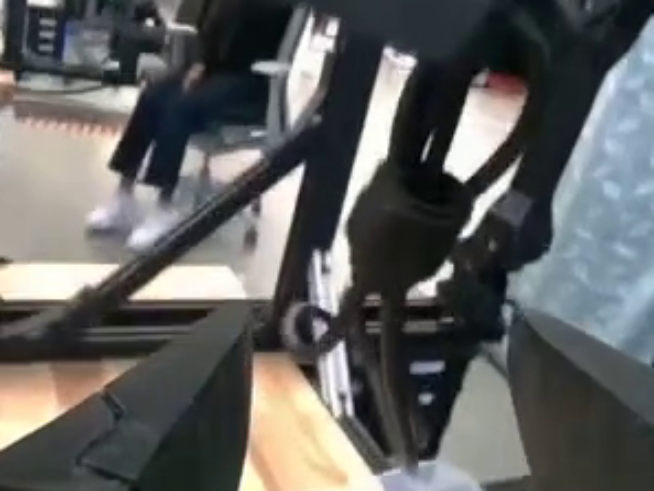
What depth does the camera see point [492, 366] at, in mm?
~2977 mm
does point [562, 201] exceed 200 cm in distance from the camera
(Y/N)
Y
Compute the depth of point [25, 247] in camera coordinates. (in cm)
~229.1 cm
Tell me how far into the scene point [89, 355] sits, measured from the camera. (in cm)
~63.7 cm
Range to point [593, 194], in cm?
~279.0 cm
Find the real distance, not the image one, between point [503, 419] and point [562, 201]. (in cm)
~91.6 cm
